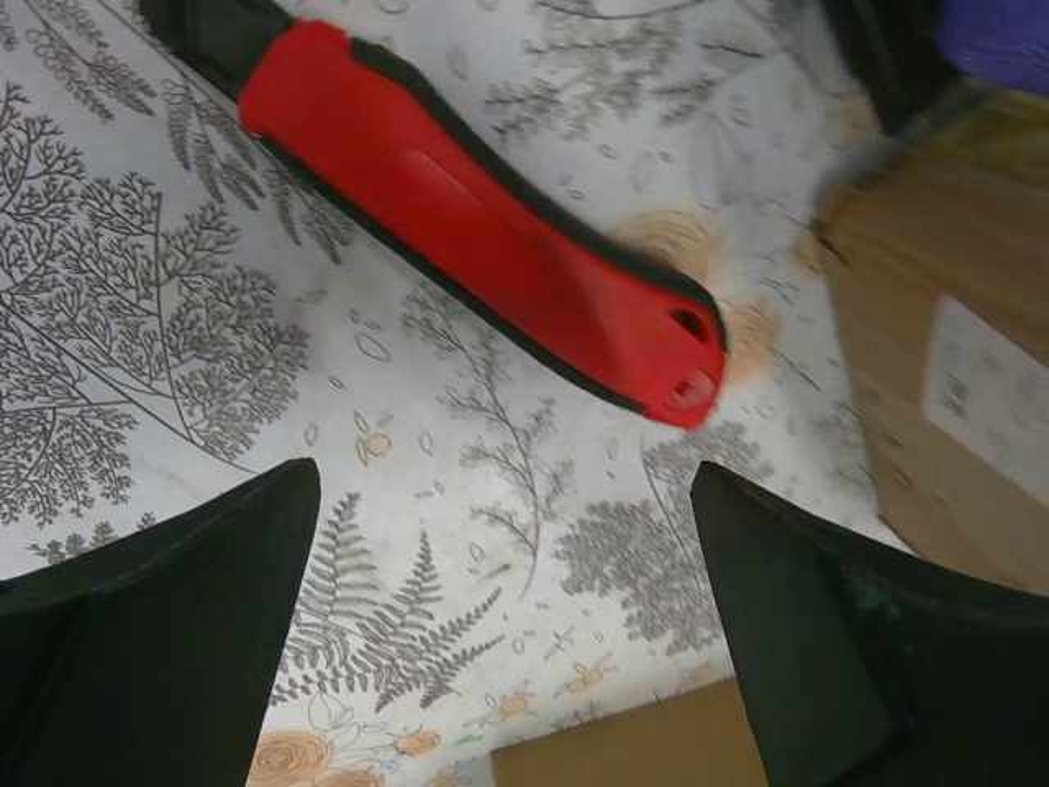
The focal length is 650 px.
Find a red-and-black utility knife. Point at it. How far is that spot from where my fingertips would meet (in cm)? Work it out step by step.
Where the fingertips would meet: pixel (505, 477), depth ≈ 14.9 cm
Red-and-black utility knife: pixel (348, 113), depth ≈ 12.6 cm
Ahead = object depth − fingertip depth = 12.6 − 14.9 = -2.3 cm
Right of the fingertips ≈ -3.1 cm
Down from the fingertips ≈ -7.4 cm
Straight-line distance = √(ahead² + right² + down²) = √((-2.3)² + (-3.1)² + (-7.4)²) = 8.3 cm
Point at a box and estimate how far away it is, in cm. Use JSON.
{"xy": [935, 250], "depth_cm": 15.0}
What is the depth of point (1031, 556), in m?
0.176
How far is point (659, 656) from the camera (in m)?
0.288
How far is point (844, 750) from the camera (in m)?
0.083
